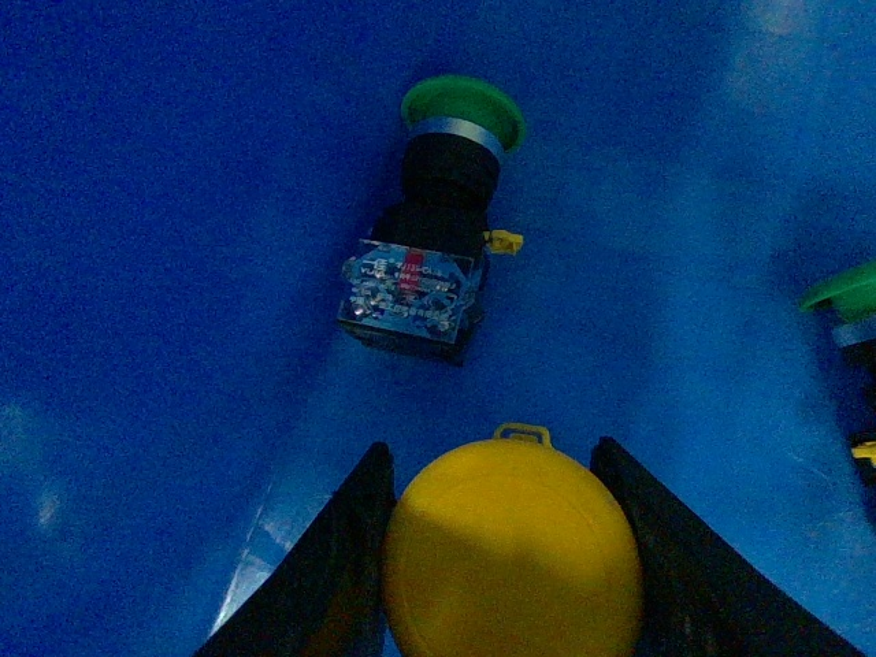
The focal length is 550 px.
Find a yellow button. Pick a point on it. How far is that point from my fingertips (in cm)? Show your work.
Where the fingertips would meet: pixel (484, 449), depth ≈ 10.2 cm
Yellow button: pixel (513, 549), depth ≈ 7.5 cm
Ahead = object depth - fingertip depth = 7.5 - 10.2 = -2.7 cm
Right of the fingertips ≈ 0.2 cm
Down from the fingertips ≈ 0.8 cm
Total distance = √(ahead² + right² + down²) = √((-2.7)² + 0.2² + 0.8²) = 2.8 cm
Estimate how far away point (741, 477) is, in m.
0.157
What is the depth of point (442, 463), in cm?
8.3
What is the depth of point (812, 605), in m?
0.146
